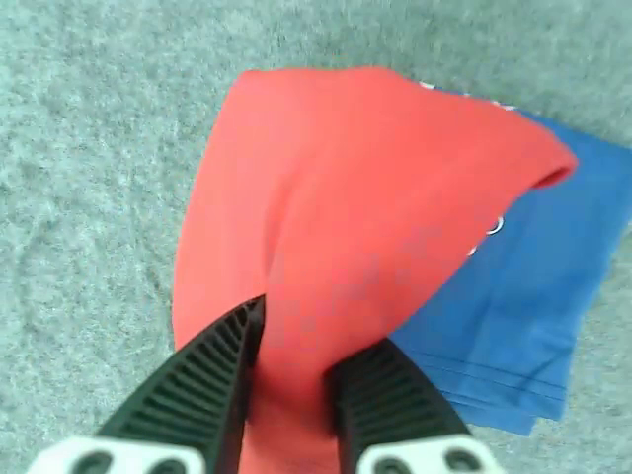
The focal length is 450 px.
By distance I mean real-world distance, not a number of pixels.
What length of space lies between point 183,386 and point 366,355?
0.135 feet

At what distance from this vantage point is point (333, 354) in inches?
4.26

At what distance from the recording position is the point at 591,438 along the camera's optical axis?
0.926 feet

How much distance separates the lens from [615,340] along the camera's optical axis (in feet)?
0.902

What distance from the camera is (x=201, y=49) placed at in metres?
0.244

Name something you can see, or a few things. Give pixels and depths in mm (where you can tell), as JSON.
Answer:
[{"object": "folded red shirt", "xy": [346, 218]}, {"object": "folded blue shirt", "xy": [533, 307], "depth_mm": 227}]

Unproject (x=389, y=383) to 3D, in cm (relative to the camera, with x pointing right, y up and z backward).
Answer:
(1.6, -3.2, -9.5)

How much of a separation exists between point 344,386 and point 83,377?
0.739ft

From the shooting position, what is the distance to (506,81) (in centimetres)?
25.3

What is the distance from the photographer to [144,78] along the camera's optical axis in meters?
0.244

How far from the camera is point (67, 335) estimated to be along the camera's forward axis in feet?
0.854

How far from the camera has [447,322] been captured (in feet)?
0.748

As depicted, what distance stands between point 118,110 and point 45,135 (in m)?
0.042

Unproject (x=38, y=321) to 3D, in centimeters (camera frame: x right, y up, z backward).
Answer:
(-15.8, -5.0, -25.9)

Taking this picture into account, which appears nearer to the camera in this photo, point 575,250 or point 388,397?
point 388,397

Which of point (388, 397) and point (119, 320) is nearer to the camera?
point (388, 397)

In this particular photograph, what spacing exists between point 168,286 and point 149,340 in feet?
0.110
